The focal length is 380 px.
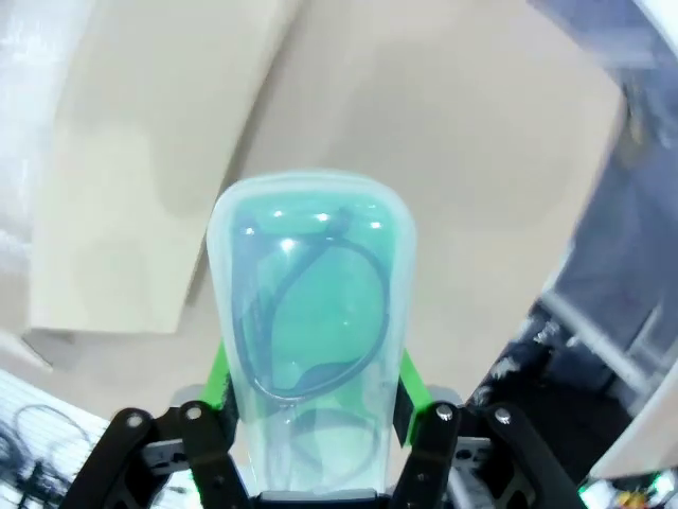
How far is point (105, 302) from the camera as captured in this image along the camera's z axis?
0.25 meters

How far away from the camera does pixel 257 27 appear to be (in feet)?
0.73

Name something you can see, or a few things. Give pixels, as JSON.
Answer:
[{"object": "pale mint-green glasses case", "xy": [311, 308]}]

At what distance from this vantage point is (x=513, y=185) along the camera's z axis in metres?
0.34

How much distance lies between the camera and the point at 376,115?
0.978ft

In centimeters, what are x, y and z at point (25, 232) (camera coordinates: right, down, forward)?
(-30.1, -2.8, 27.8)

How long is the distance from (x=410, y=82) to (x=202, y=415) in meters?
0.29

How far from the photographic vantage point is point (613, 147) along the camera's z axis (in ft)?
4.14

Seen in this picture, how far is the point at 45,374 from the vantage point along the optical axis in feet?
1.14

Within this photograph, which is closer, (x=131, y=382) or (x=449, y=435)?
(x=449, y=435)

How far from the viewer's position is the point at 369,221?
4.21 inches

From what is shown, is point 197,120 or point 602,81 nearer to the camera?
point 197,120

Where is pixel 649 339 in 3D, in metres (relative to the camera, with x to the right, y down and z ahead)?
(1.884, 0.473, 1.748)

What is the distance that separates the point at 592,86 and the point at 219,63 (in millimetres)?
361

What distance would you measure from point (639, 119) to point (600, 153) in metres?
1.37

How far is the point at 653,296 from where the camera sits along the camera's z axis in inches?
63.46

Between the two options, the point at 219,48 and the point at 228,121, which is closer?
the point at 219,48

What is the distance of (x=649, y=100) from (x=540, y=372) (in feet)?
4.25
